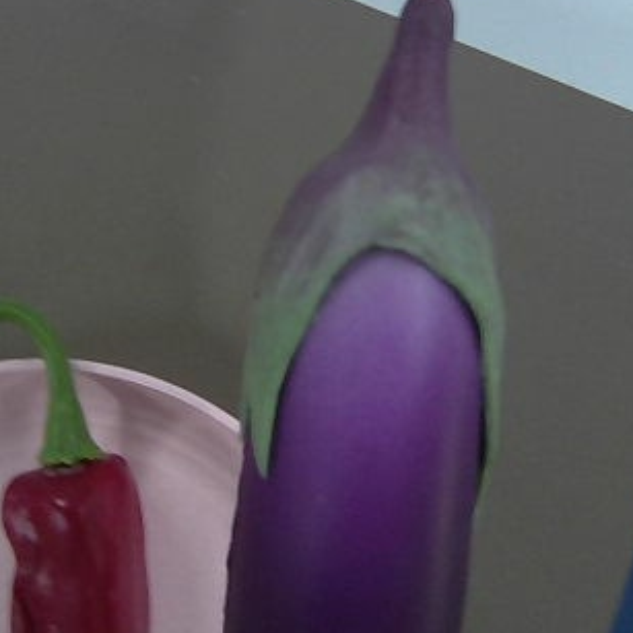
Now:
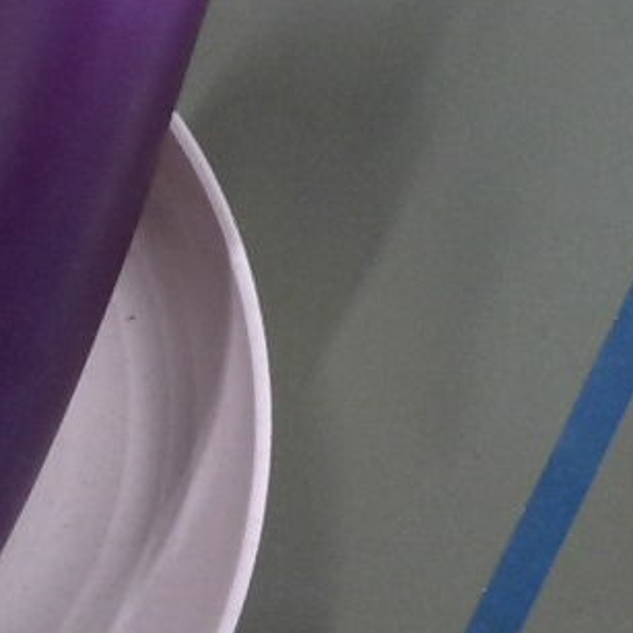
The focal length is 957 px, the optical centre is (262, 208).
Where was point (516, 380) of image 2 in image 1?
[555, 615]
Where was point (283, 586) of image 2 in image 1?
out of view
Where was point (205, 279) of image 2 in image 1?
hidden
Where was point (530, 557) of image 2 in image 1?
out of view
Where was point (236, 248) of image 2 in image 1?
hidden
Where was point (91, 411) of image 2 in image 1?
out of view
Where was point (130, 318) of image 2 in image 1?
hidden
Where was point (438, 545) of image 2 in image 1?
out of view
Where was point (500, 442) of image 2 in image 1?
out of view
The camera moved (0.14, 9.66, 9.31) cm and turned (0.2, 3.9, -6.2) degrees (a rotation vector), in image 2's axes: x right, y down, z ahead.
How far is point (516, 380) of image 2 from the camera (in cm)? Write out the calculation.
Same point in image 1: (555, 615)
Lens distortion: small
Without the rotation = (555, 615) rotated by (-0.2, -3.9, 6.2) degrees = (441, 637)
Parallax in y = 637 - 380 = 257 px
Pixels from centre = 637 - 208 = 429 px
Depth = (focal length × move down - pixels from centre × move ahead) / parallax = (957 × 9.66 - 429 × 9.31) / 257 = (9244.62 - 3993.99) / 257 = 5250.63 / 257 = 20.4 cm
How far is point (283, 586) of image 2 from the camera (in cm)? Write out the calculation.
Same point in image 1: out of view, so can't triangulate
Depth by eye ≈ 19.6 cm
